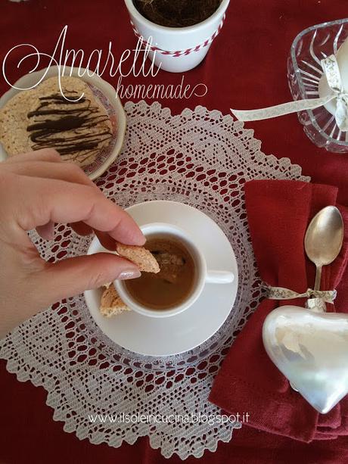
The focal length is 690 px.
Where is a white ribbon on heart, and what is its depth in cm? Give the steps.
Position in the image: (295, 294)
Edge pixels: (267, 292), (336, 295)
Size in the image = √((336 − 267)² + (295 − 292)²) = 69 px
Physical size ≈ 5.1 cm
Depth = focal length × physical size / size in the image = 690 × 5.1 / 69 = 51.0 cm
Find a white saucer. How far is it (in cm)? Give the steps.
Position in the image: (192, 317)
Edge pixels: (145, 353), (206, 216)
Size in the image = √((206 − 145)² + (353 − 216)²) = 150 px
Physical size ≈ 11.0 cm
Depth = focal length × physical size / size in the image = 690 × 11.0 / 150 = 50.6 cm
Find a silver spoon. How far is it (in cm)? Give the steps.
Position in the image: (322, 247)
Edge pixels: (296, 390), (330, 206)
Size in the image = √((330 − 296)² + (390 − 206)²) = 187 px
Physical size ≈ 14.1 cm
Depth = focal length × physical size / size in the image = 690 × 14.1 / 187 = 52.0 cm
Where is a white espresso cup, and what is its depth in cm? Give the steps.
Position in the image: (198, 271)
Edge pixels: (132, 309), (200, 251)
Size in the image = √((200 − 132)² + (309 − 251)²) = 89 px
Physical size ≈ 6.3 cm
Depth = focal length × physical size / size in the image = 690 × 6.3 / 89 = 48.8 cm
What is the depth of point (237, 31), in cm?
57.8
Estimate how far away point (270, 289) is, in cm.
51.8
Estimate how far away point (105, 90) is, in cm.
55.8
